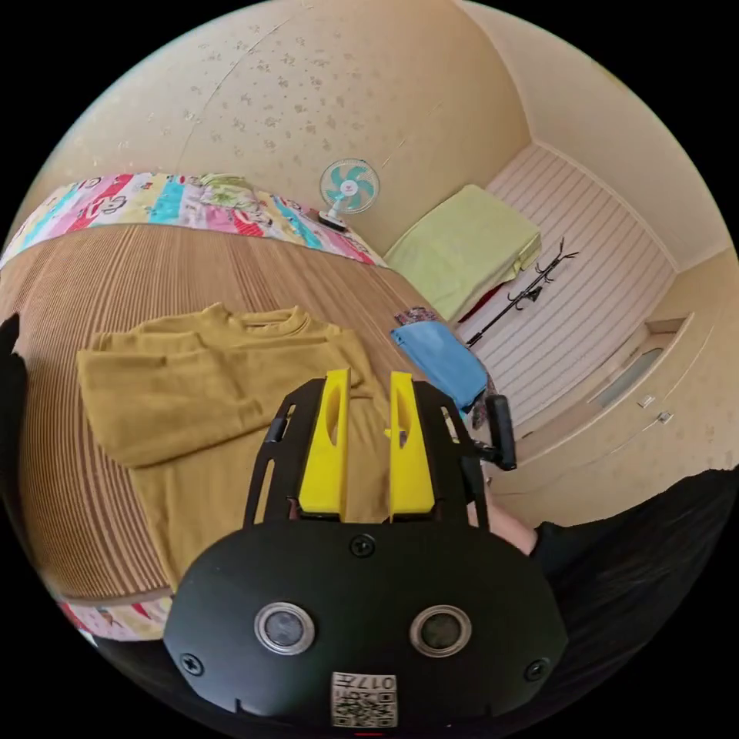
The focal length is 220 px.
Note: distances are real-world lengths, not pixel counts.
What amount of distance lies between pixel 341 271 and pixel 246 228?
0.45 metres

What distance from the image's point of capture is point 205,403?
0.27m

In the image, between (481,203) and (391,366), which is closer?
(391,366)

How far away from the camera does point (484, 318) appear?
2.27 m

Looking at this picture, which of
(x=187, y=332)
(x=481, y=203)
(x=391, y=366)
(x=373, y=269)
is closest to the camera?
(x=187, y=332)

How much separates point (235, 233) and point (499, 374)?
8.944ft

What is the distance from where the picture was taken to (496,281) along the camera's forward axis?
1.94 meters

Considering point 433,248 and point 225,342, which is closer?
point 225,342

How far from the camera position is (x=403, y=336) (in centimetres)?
75.4

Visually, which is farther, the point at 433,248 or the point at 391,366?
the point at 433,248

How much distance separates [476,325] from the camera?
2.33m

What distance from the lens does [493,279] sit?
1.90 meters

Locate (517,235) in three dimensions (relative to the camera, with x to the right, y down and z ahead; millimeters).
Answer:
(1444, -1398, 1583)

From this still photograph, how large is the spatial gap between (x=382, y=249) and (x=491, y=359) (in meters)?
1.80

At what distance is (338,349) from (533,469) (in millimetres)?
1677

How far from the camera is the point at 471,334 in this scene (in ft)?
7.82

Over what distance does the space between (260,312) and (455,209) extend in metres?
2.47

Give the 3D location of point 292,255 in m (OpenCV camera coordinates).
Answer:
(-0.302, -0.458, 0.719)

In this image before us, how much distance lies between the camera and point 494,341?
2.30 meters

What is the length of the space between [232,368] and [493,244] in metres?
2.39

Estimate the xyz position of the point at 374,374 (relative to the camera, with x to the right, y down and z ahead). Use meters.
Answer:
(0.007, -0.006, 0.565)

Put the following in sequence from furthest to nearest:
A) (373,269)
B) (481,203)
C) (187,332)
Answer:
(481,203) > (373,269) > (187,332)

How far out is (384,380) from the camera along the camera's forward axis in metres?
0.57
